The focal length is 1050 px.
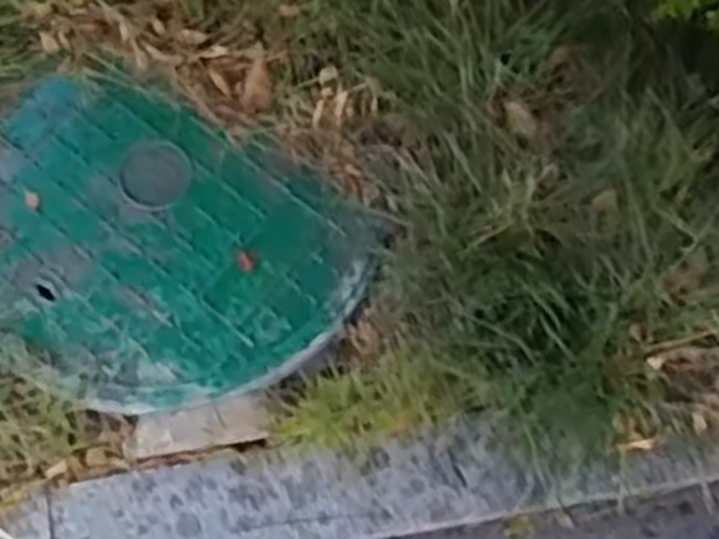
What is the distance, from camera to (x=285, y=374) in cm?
147.4

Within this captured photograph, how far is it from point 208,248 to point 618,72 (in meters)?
0.64

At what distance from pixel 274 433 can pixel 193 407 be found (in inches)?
4.72

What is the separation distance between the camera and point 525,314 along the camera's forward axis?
144.1cm

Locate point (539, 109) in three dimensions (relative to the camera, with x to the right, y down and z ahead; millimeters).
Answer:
(262, -234, 1567)

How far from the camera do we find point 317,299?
1.51 meters

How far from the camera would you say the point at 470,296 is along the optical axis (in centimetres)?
146.0

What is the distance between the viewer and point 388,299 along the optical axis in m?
1.50

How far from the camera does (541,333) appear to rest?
4.706 ft

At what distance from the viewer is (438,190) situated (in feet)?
4.88

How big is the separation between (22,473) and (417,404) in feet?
1.82

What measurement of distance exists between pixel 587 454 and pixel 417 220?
403 mm

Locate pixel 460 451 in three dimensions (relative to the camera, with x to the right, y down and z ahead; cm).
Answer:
(14.2, 25.8, 150.0)

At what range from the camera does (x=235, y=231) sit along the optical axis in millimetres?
1523

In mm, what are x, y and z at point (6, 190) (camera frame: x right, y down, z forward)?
(-529, -119, 1532)

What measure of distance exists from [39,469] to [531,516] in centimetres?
68.9

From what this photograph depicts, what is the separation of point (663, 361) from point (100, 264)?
0.82 metres

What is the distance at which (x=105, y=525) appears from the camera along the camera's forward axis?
4.709ft
